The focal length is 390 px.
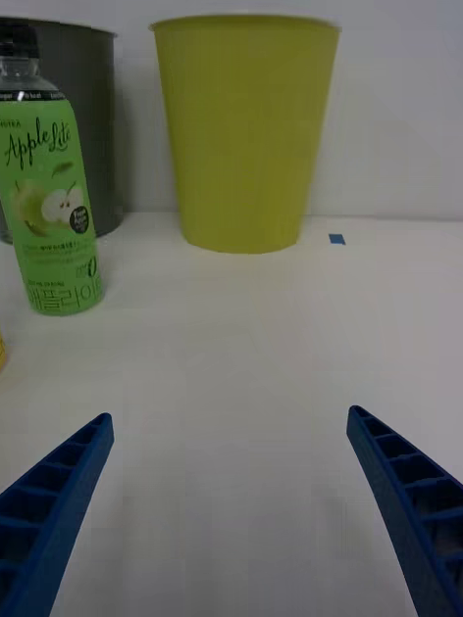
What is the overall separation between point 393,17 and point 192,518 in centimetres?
57.8

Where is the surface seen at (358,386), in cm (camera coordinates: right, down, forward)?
(8.4, 5.2, 25.3)

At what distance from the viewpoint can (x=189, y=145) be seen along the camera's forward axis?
0.41 metres

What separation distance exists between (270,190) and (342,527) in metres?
0.34

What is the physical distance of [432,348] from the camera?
0.962ft

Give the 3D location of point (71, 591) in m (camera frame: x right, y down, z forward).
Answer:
(-0.062, 0.109, 0.147)

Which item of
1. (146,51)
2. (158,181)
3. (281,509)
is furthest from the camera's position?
(158,181)

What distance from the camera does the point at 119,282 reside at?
1.261 feet

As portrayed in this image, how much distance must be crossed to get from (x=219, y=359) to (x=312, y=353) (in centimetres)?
7.0

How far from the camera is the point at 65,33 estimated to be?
37.2 cm

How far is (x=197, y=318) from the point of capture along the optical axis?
0.33 m

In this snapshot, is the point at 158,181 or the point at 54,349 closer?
the point at 54,349

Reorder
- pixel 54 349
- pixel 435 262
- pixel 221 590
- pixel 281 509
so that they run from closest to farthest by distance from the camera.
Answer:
pixel 221 590 → pixel 281 509 → pixel 54 349 → pixel 435 262

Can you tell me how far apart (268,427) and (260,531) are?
0.06m

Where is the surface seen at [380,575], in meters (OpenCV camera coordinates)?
(0.060, 0.108, 0.153)

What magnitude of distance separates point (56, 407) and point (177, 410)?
2.89 inches

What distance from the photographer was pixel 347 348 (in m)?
0.29

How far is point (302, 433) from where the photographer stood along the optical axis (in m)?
0.22

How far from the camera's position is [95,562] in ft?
0.51

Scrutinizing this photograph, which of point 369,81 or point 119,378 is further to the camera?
point 369,81

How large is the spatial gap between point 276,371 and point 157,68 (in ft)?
1.49

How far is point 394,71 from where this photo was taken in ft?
1.62

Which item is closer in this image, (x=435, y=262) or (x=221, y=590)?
(x=221, y=590)
